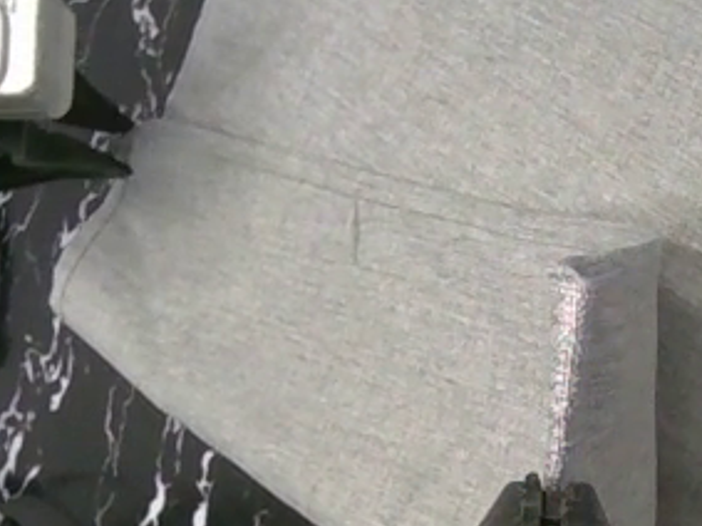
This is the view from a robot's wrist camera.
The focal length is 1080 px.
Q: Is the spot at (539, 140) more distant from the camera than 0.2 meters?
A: Yes
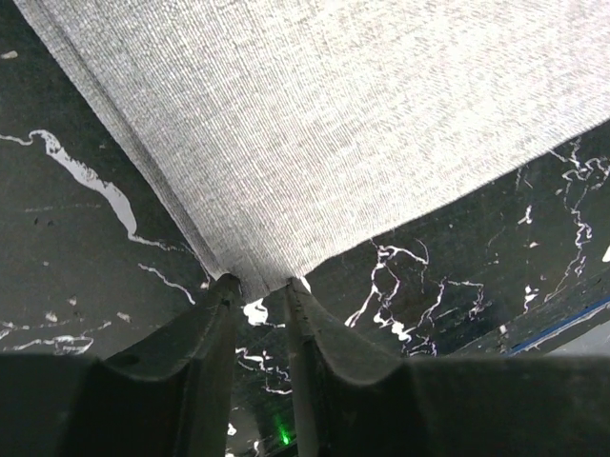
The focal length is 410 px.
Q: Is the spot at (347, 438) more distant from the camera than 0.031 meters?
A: Yes
